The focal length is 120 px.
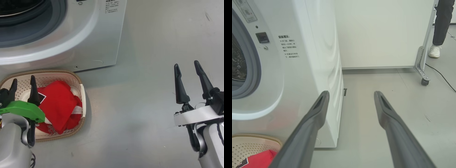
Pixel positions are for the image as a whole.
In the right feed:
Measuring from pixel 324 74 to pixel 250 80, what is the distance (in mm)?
197

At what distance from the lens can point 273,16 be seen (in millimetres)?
209

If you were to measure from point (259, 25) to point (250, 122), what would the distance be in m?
0.325

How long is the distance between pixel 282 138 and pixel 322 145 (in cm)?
16.1

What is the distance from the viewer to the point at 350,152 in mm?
466

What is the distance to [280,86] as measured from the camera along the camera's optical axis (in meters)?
0.310

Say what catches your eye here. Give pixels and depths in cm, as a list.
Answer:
- clothes [261, 160]: 36.7 cm
- basket [244, 147]: 44.2 cm

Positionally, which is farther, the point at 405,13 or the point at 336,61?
the point at 405,13

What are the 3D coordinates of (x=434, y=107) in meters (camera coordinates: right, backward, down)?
(0.523, -0.626, 0.134)

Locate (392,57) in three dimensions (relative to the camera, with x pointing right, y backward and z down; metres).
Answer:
(0.375, -0.887, -0.207)

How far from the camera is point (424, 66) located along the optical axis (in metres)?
0.882

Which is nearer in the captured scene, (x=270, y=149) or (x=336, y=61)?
(x=270, y=149)

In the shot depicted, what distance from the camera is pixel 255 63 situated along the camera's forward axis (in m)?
0.280

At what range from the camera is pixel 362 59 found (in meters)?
0.920

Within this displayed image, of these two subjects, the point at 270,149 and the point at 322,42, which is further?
the point at 270,149

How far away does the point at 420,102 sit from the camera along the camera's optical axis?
669 mm

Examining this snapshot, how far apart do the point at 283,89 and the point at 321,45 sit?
0.525ft

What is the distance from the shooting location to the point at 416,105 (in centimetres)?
65.0
